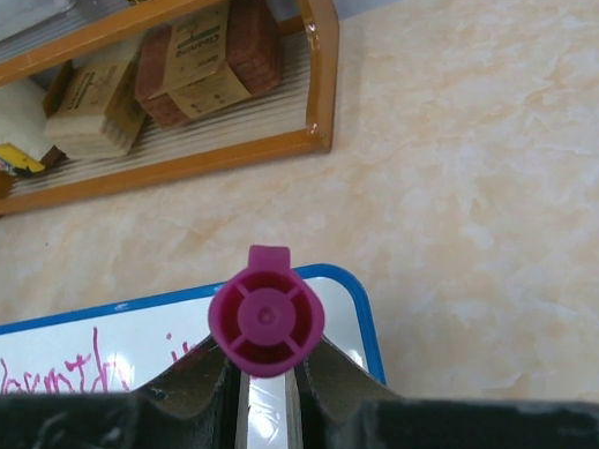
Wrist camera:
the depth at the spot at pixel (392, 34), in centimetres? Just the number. 46.8
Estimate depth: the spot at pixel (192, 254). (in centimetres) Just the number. 42.7
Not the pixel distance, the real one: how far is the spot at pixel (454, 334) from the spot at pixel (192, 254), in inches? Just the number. 9.7
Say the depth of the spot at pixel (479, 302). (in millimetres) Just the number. 303
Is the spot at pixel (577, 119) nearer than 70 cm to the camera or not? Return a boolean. true
